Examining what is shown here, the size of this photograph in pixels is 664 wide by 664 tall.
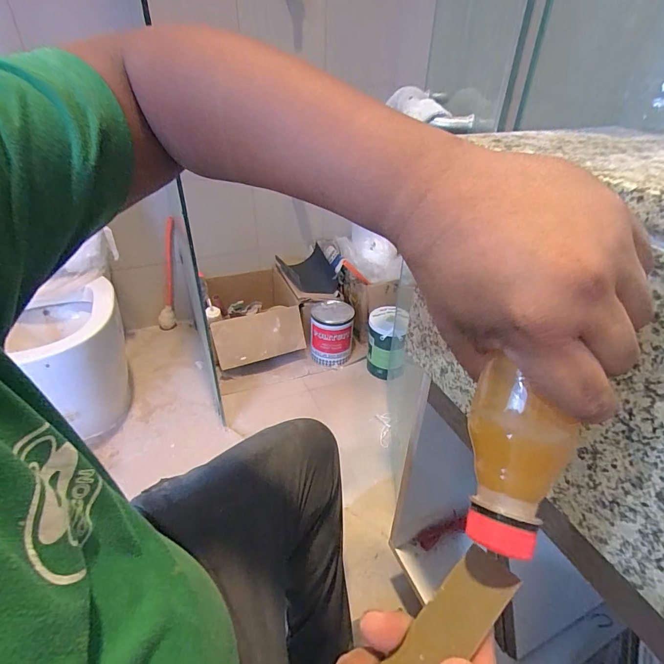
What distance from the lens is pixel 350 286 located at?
1.590 m

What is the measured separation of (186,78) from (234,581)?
492mm

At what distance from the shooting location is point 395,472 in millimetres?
1134

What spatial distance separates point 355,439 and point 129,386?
0.801 meters

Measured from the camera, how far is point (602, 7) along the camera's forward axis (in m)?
0.390

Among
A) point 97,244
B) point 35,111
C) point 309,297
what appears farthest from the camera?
point 309,297

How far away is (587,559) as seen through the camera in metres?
0.355

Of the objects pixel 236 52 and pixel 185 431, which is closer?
pixel 236 52

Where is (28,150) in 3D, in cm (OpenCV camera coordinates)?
(-17.0, -10.1, 21.8)

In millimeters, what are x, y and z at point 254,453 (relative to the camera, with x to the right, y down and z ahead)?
(-117, 182, 585)

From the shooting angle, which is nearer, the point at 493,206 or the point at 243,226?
the point at 493,206

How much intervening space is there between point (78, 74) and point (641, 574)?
0.504 metres

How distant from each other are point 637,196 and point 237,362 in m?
1.339

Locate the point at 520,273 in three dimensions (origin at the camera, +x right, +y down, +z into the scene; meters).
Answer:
(0.075, -0.023, 0.154)

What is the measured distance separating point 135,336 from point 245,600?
1.453 metres

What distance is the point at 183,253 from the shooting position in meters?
1.567

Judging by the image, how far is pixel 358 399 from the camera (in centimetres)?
142.5

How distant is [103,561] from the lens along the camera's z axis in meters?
0.263

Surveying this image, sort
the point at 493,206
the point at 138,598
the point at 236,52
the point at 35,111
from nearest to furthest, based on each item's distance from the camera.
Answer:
the point at 493,206 → the point at 35,111 → the point at 236,52 → the point at 138,598

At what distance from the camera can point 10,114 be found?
211 mm

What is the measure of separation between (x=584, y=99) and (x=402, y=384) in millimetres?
1120

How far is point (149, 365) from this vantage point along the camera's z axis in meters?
1.486

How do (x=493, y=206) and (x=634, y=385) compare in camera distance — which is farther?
(x=634, y=385)
